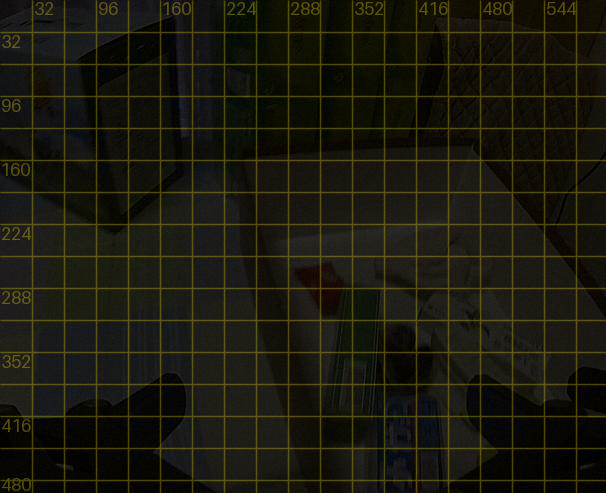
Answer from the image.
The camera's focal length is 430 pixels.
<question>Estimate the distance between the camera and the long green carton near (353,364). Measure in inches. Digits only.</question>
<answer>11.6</answer>
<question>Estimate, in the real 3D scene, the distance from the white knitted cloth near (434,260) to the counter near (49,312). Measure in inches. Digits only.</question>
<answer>14.5</answer>
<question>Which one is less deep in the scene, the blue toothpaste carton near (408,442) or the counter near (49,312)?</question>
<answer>blue toothpaste carton</answer>
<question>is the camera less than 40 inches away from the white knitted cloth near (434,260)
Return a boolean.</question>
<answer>True</answer>
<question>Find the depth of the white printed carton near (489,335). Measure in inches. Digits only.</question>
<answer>13.9</answer>
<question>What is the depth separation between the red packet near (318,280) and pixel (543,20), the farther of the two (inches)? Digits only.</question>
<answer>7.8</answer>
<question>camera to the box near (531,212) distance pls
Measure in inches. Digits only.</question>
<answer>14.0</answer>
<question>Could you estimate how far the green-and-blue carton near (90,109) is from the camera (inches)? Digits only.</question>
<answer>13.2</answer>
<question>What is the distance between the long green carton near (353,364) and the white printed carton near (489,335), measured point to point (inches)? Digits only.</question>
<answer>5.6</answer>
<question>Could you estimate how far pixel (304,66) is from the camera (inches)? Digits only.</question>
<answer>15.3</answer>
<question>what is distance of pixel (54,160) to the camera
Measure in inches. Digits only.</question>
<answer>15.9</answer>
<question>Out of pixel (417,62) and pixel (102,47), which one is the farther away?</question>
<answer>pixel (417,62)</answer>
